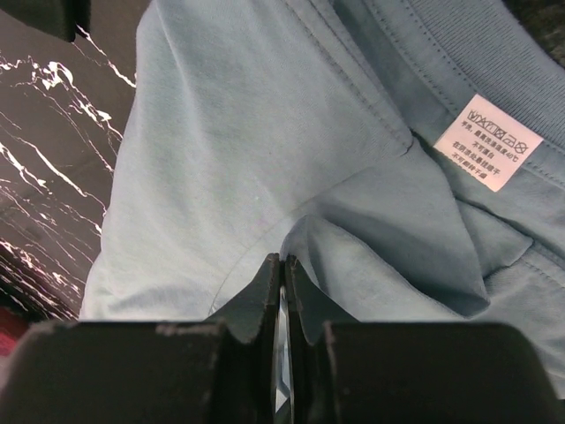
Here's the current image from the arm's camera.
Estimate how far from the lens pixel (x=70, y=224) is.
Depth: 31.6 cm.
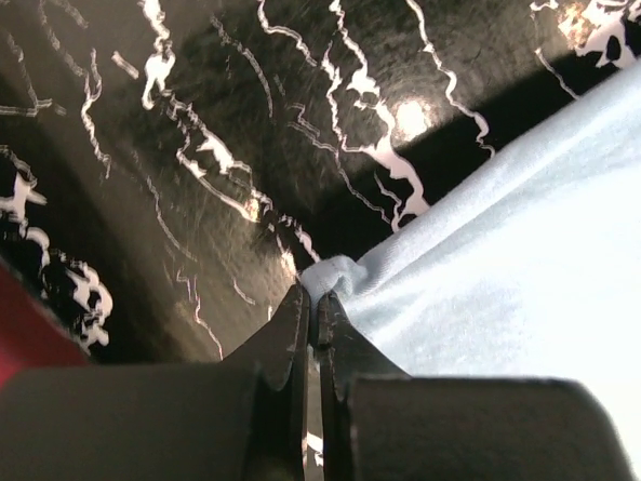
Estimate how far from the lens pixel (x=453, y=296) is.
Depth: 20.8 cm.
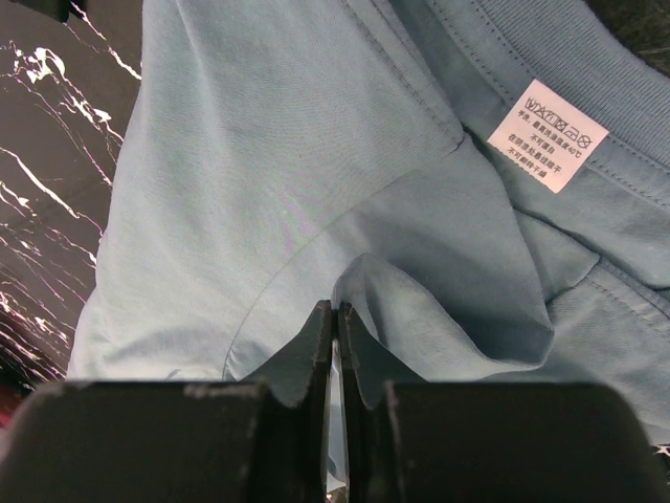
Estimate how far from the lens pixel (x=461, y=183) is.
Depth: 13.4 cm.
